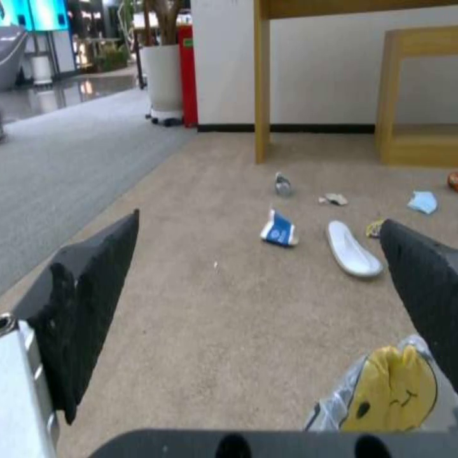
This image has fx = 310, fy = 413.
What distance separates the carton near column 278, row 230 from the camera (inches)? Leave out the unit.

40.2

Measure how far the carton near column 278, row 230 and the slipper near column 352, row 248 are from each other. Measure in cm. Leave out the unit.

23.4

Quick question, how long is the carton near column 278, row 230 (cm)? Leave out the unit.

11.2

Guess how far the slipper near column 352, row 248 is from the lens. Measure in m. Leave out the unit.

0.921

